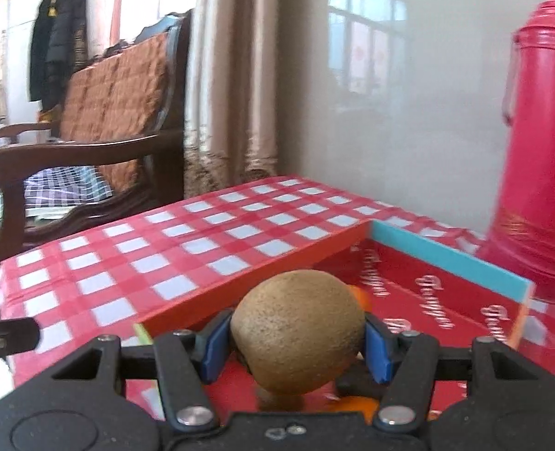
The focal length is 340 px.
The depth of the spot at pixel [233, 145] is 68.9 cm.
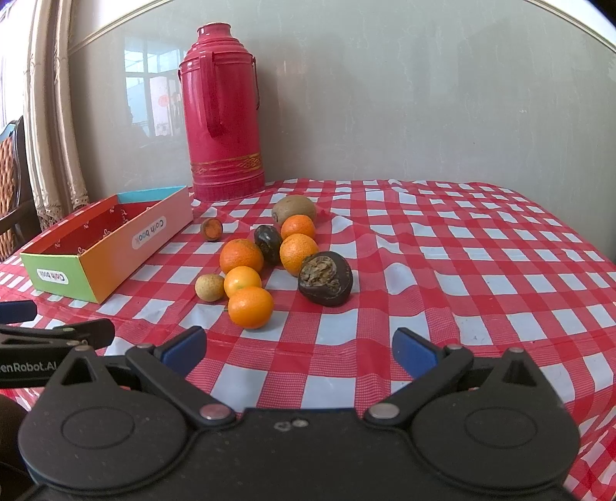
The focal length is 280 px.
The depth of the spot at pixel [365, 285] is 25.0 cm.
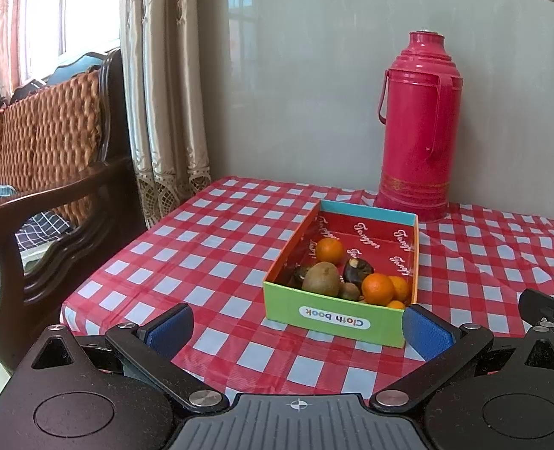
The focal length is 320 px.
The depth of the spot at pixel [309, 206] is 64.8 cm.
